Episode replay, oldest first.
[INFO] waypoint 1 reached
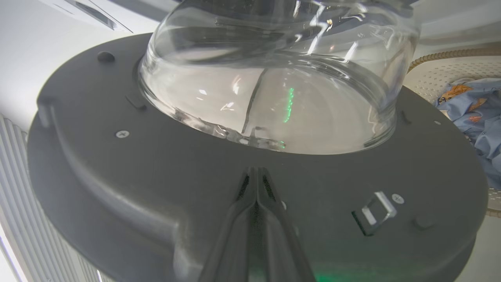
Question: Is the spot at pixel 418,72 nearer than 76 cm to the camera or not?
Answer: Yes

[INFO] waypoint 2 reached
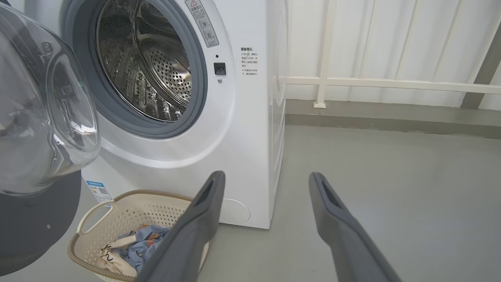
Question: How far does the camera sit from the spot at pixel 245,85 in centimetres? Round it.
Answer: 39

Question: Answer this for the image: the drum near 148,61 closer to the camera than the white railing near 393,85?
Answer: Yes

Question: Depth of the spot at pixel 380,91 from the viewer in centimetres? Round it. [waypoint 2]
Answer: 121

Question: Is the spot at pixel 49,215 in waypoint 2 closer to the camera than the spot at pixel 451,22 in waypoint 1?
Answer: No

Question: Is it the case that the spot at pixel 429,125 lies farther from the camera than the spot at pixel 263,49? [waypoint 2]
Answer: Yes

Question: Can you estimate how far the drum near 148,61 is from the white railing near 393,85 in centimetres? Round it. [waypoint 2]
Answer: 111

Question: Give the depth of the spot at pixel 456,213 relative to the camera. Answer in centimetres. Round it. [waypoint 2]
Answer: 61

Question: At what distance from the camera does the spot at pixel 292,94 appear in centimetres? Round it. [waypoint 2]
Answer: 124

